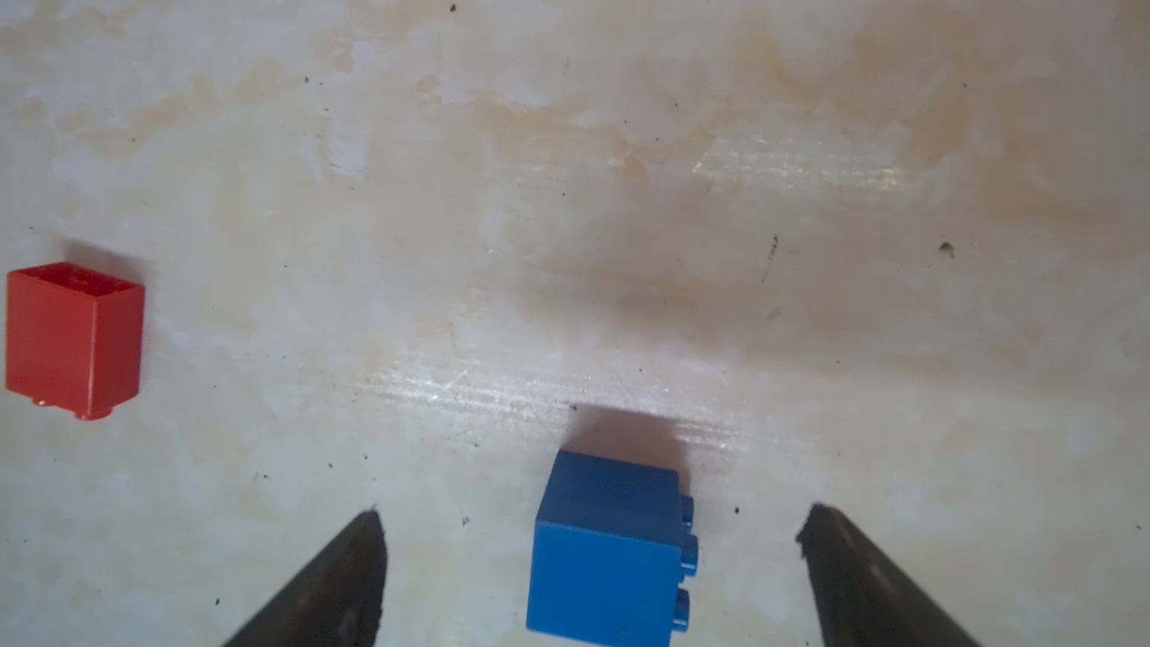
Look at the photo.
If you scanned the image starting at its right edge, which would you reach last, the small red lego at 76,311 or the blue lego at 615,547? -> the small red lego
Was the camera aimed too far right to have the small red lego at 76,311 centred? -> yes
